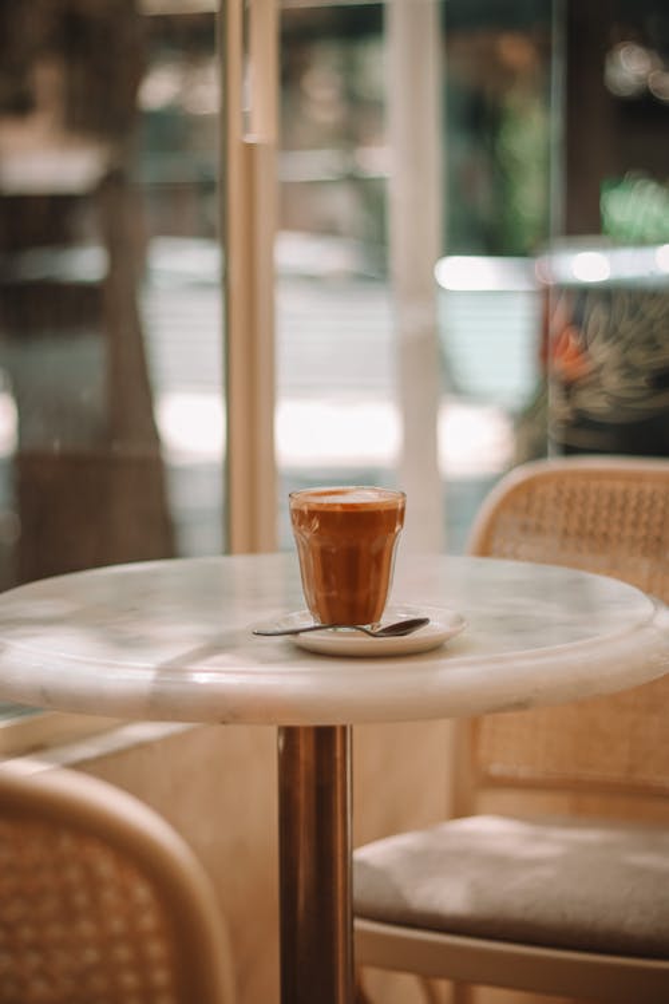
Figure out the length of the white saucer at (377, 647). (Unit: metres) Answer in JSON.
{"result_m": 0.130}
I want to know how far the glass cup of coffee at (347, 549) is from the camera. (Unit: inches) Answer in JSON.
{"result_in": 53.4}
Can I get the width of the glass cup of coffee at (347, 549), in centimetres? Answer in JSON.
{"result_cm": 6.4}
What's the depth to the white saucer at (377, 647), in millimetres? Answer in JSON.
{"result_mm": 1306}
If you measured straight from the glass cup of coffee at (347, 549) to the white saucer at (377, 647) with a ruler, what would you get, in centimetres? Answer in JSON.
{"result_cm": 8.1}
